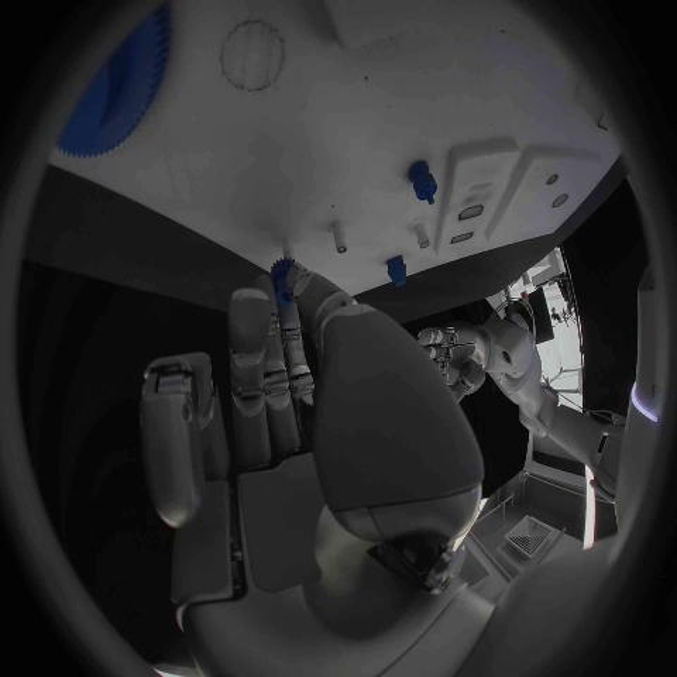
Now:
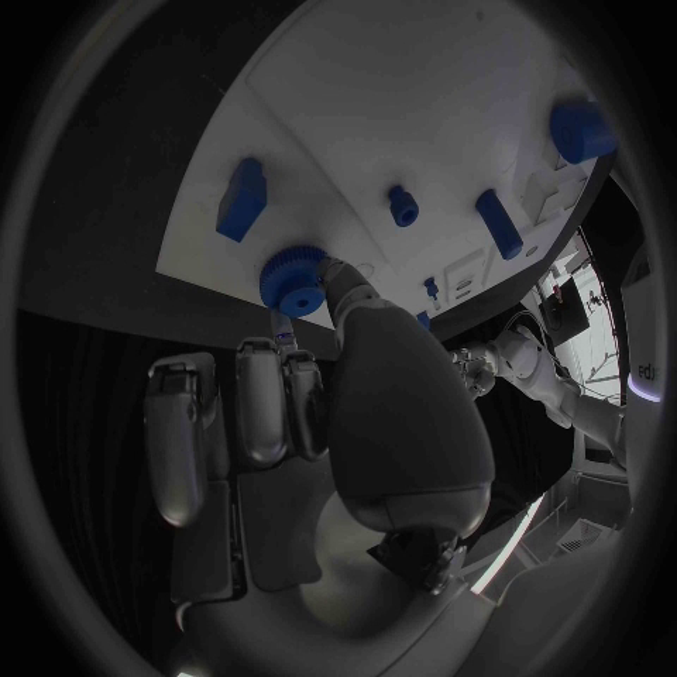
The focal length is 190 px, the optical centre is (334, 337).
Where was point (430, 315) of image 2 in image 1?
[406, 268]
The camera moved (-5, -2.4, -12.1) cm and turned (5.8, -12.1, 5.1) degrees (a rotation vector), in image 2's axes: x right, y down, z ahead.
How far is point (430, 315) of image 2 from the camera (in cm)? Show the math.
Same point in image 1: (406, 268)
Lens distortion: too large to triangulate
Estimated depth: about 32.8 cm
